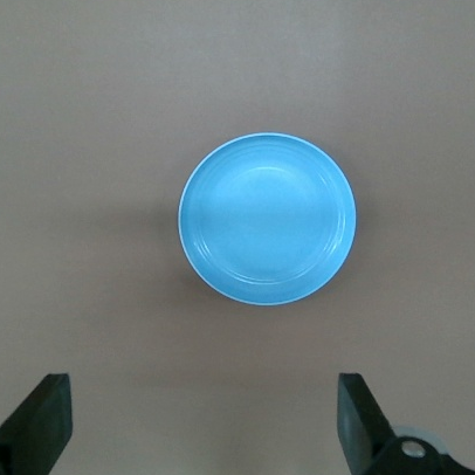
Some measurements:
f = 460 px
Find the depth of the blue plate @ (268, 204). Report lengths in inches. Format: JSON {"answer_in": 20.4}
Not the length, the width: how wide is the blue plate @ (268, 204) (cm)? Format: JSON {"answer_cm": 19.5}
